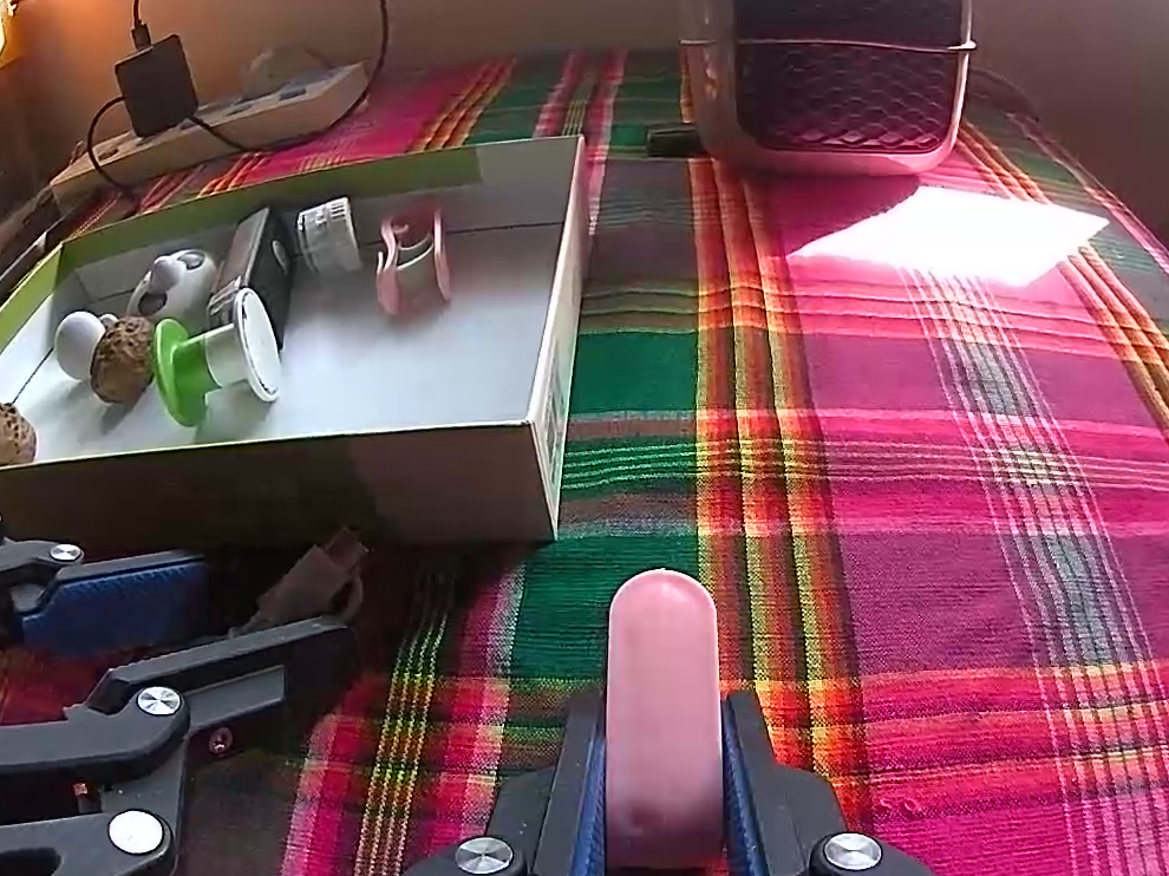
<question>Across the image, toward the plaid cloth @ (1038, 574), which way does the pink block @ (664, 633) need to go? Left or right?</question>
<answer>right</answer>
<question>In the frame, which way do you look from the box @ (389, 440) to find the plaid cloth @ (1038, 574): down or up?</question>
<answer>down</answer>
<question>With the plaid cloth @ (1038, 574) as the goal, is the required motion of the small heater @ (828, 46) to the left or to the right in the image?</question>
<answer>right</answer>
